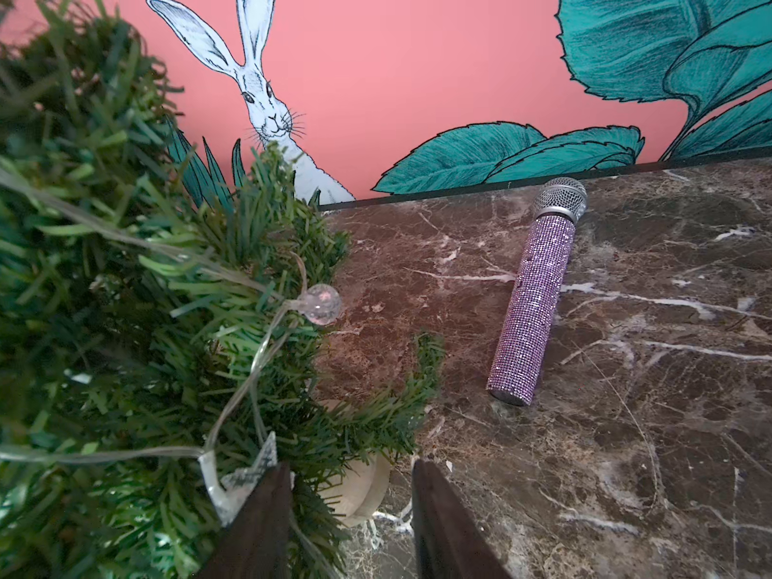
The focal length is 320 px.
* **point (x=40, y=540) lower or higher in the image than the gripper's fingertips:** lower
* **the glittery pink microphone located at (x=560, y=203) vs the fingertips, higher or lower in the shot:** higher
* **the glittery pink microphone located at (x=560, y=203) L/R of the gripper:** right
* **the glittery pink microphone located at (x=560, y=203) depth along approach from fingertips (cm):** 27.8
